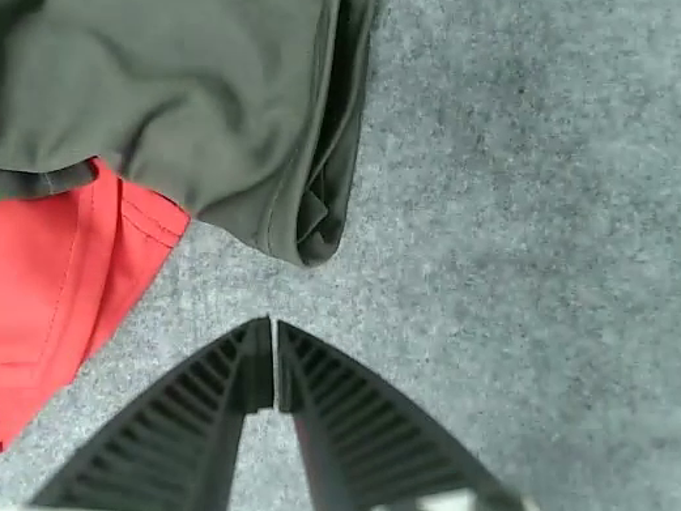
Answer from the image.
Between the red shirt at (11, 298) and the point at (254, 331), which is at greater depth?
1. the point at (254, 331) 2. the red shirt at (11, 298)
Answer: 2
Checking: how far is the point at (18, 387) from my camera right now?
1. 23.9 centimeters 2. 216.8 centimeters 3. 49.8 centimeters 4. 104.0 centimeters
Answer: 1
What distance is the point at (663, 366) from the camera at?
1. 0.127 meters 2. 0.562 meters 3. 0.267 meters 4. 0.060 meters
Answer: 3
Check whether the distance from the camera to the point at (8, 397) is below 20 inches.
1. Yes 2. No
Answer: 1
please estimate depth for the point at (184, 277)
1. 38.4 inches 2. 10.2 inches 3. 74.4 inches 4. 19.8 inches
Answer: 2
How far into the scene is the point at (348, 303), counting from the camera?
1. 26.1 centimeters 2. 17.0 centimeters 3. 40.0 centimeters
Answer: 1
